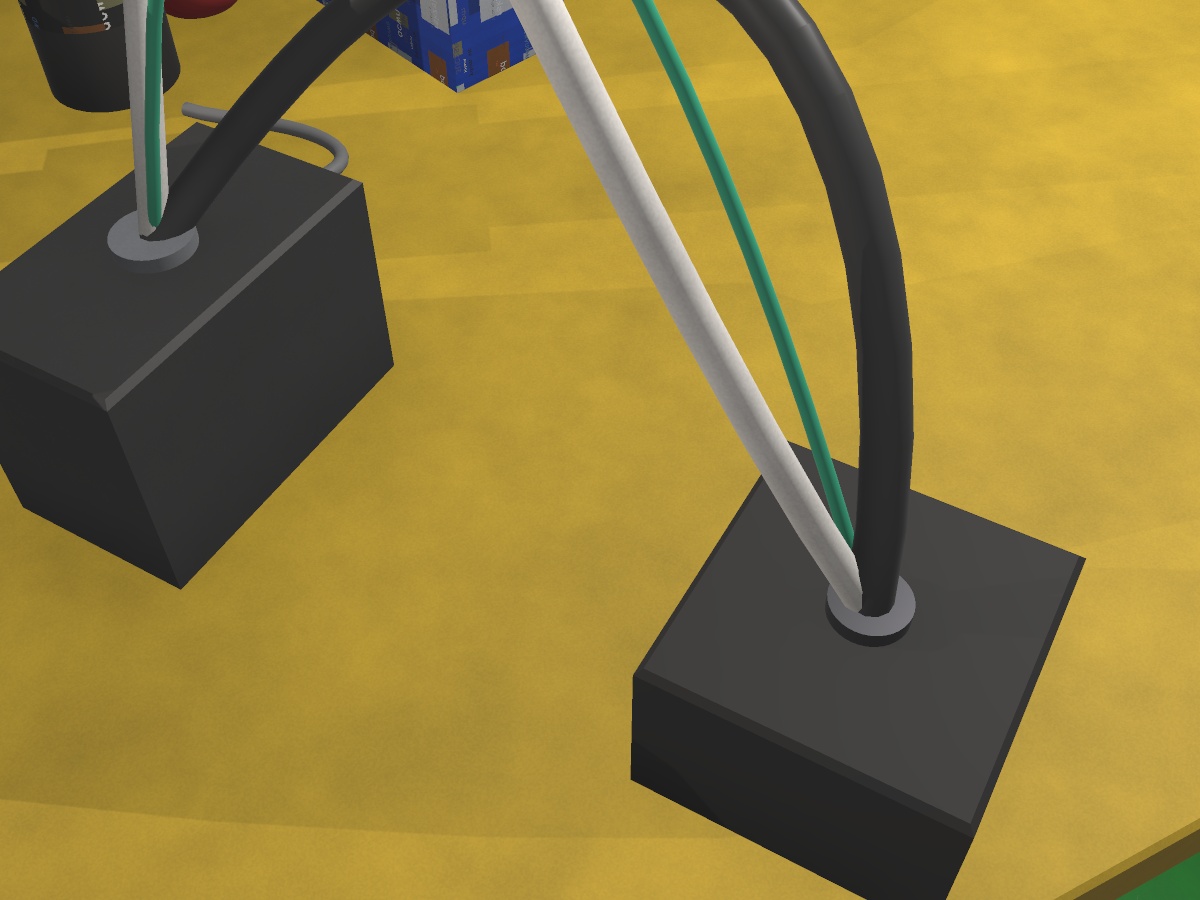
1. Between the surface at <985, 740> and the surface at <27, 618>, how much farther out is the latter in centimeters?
9.8 centimeters
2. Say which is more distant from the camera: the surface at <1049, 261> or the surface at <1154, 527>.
The surface at <1049, 261>
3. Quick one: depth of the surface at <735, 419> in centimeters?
29.7 centimeters
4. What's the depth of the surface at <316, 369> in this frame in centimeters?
44.6 centimeters
